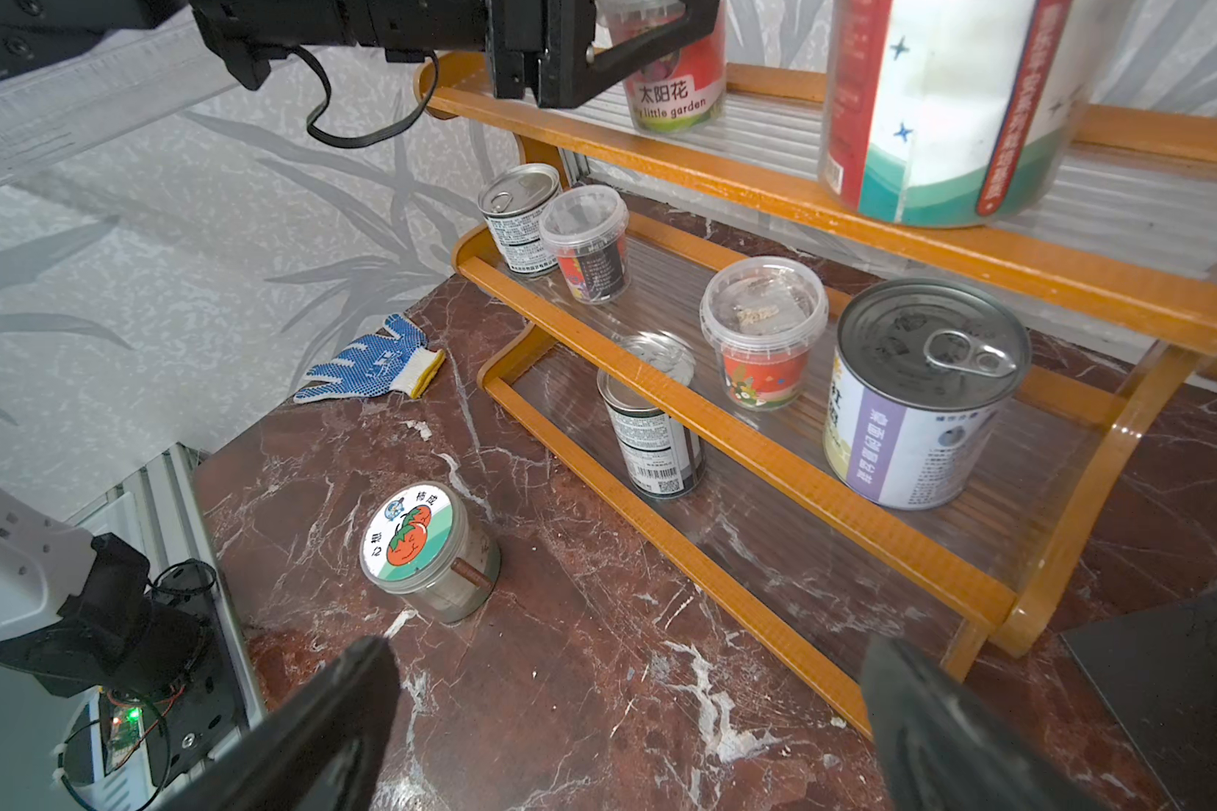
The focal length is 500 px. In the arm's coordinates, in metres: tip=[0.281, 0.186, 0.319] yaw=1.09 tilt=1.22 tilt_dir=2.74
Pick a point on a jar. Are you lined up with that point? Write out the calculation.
Jar: at (979, 19)
Spot straight below the gripper: (734, 802)
Gap right in the picture ~ 0.107 m
Gap up in the picture ~ 0.132 m
Picture right, in the arm's axes = (cos(yaw), sin(yaw)) = (cos(1.09), sin(1.09)) = (0.462, 0.887)
Picture up, in the arm's axes = (-sin(yaw), cos(yaw)) = (-0.887, 0.462)
Move = gap right * picture right + gap up * picture up = 0.107 * (0.462, 0.887) + 0.132 * (-0.887, 0.462) = (-0.068, 0.156) m
Target = tip + move = (0.281, 0.186) + (-0.068, 0.156) = (0.213, 0.342) m
Distance to move = sqrt((-0.068)**2 + 0.156**2) = 0.170 m
Lined up (within 0.02 m)? 0.170 >= 0.02, so no
